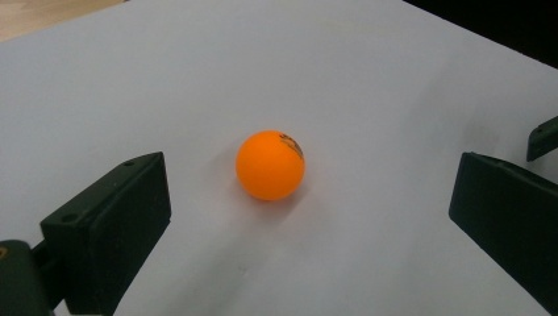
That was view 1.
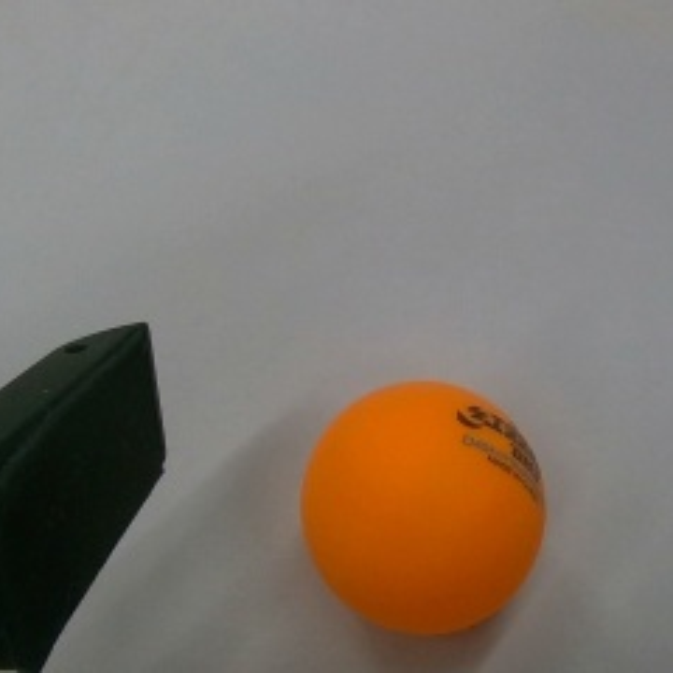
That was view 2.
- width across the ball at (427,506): 1.5 inches
